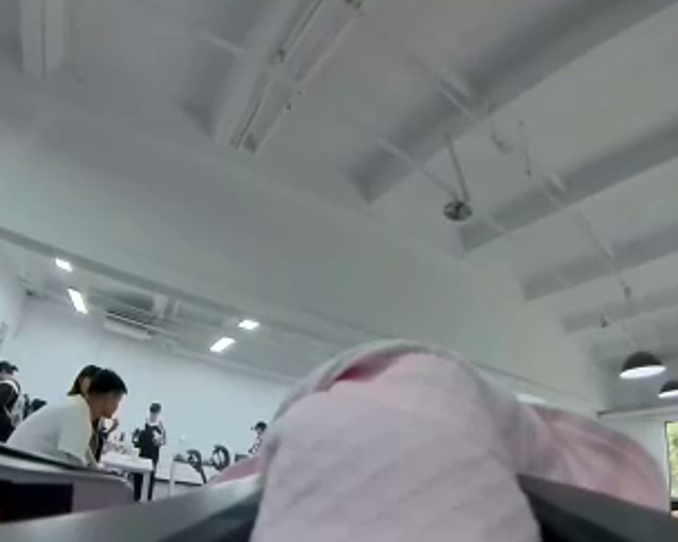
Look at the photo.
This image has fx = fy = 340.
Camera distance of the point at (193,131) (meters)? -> The point at (193,131) sits 2.47 meters from the camera.
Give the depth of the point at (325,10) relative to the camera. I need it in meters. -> The point at (325,10) is at a depth of 1.68 meters.
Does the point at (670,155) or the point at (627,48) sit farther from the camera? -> Of the point at (670,155) and the point at (627,48), the one with the larger depth is the point at (670,155).
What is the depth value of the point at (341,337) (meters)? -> The point at (341,337) lies at roughly 2.69 meters from the camera.
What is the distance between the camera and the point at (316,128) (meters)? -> Measured from the camera, the point at (316,128) is 2.67 meters away.
